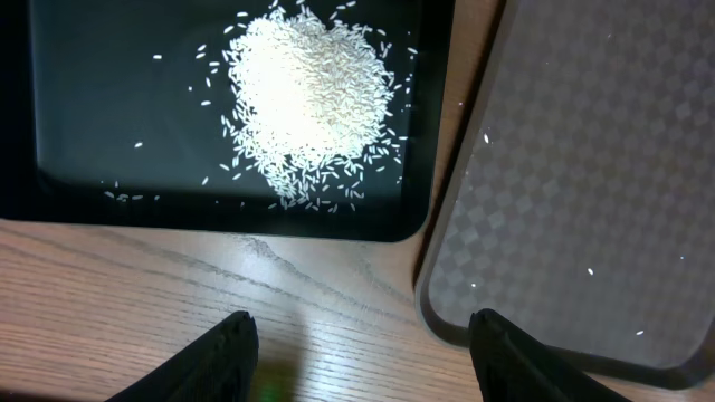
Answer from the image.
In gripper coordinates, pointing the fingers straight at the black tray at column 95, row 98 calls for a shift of 0.17 meters left and 0.03 meters up.
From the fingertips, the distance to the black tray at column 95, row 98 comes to 0.25 meters.
